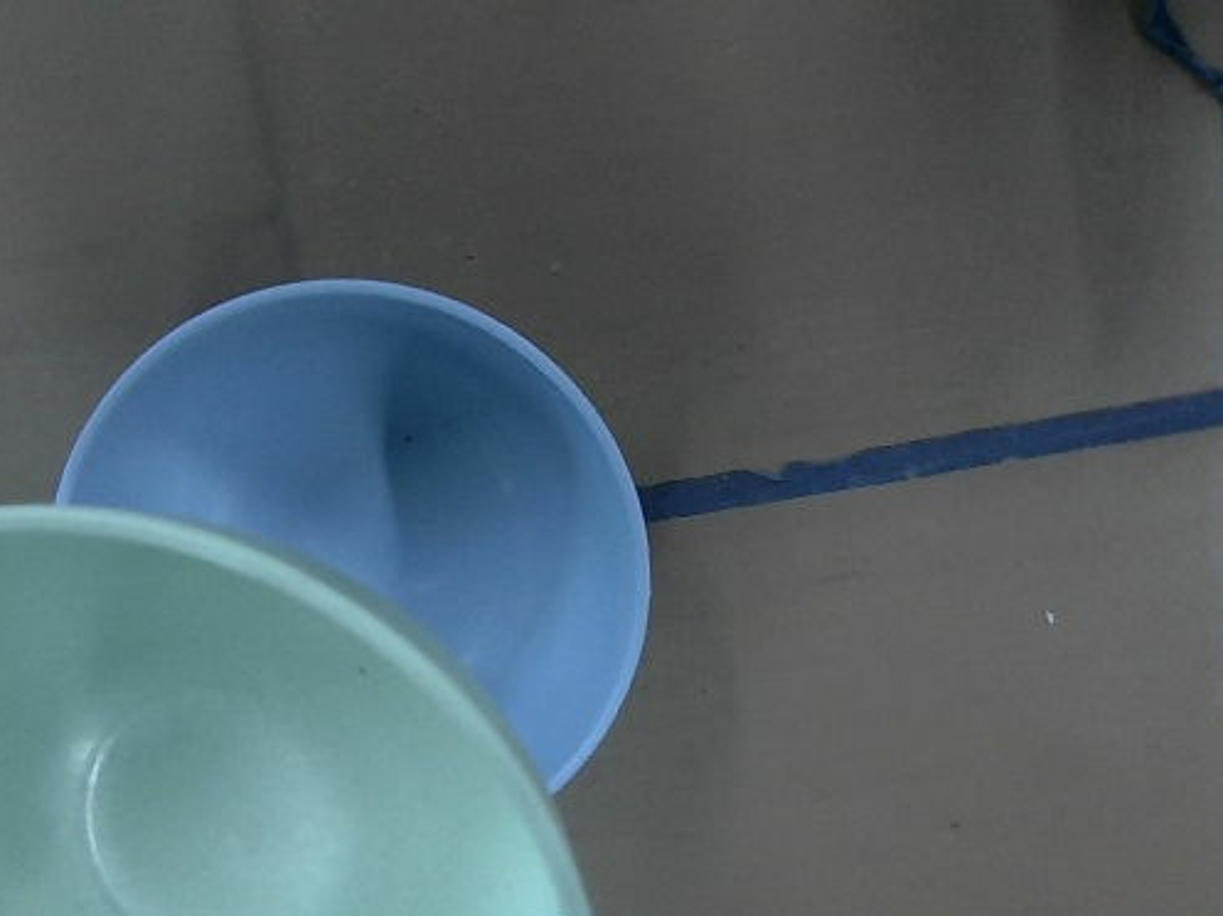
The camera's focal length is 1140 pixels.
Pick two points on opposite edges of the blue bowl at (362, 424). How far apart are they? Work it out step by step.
Actual size ≈ 12.4 cm
Edge pixels: (160, 342), (644, 625)
Size in the image = √((644 − 160)² + (625 − 342)²) = 561 px
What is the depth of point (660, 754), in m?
0.33
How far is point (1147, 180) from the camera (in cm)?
30.1
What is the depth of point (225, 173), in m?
0.29
